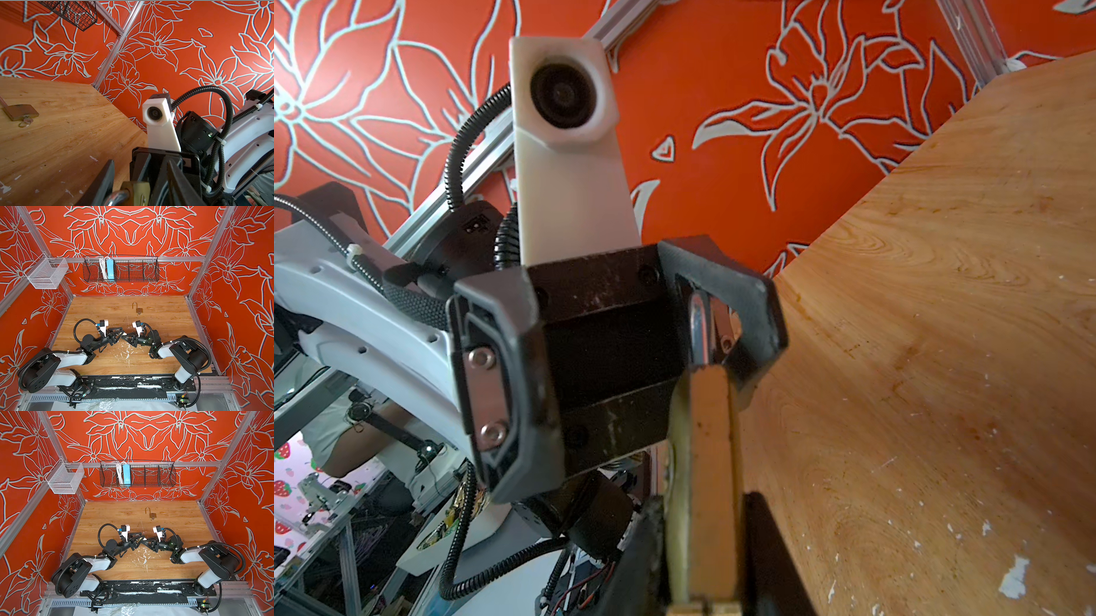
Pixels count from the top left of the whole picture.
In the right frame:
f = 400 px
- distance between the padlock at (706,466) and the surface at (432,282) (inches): 7.9
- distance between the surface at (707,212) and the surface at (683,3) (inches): 11.3
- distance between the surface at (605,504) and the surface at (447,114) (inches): 21.9
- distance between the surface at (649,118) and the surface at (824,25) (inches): 11.9
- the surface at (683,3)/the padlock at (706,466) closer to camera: padlock at (706,466)
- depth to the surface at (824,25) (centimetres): 58.0
